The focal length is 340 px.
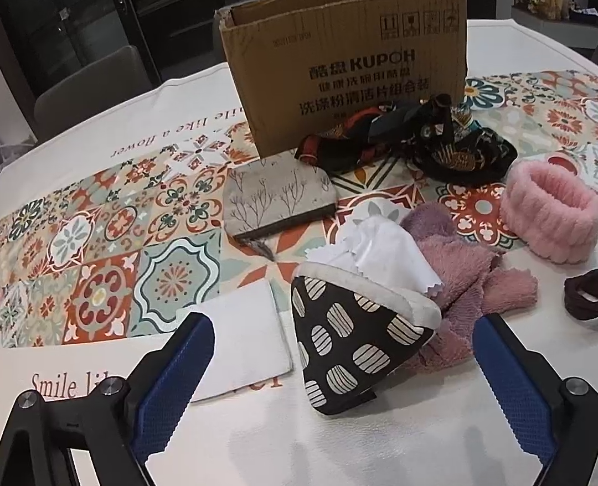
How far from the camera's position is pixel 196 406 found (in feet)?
0.678

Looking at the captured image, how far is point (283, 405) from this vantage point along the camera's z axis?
0.196 metres

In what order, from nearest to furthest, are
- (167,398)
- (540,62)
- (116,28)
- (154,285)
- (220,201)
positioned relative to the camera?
(167,398), (154,285), (220,201), (540,62), (116,28)

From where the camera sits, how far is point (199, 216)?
328 millimetres

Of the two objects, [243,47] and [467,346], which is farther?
[243,47]

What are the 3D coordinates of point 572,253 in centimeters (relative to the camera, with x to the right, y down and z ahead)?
(19.2, 1.1, 18.5)

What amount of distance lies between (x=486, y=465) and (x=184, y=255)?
284 mm

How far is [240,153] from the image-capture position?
0.379 m

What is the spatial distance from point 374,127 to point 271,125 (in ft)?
0.364

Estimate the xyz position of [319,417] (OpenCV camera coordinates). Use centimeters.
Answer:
(0.9, 10.6, 18.6)

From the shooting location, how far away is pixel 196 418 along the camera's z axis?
0.201 meters

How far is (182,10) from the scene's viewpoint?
2.581m

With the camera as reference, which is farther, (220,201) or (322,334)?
(220,201)

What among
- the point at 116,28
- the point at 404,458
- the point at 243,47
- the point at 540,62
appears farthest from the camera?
the point at 116,28

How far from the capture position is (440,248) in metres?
0.205

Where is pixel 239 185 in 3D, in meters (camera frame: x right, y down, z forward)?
(-0.055, -0.052, 0.306)

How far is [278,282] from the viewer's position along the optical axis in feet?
0.841

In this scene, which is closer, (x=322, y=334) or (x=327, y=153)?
(x=322, y=334)

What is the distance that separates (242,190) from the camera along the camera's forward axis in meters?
0.305

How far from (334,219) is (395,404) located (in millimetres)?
157

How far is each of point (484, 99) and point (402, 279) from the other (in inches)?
12.03

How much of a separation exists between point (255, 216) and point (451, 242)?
16.3 cm

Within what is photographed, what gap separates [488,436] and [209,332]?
0.163 m
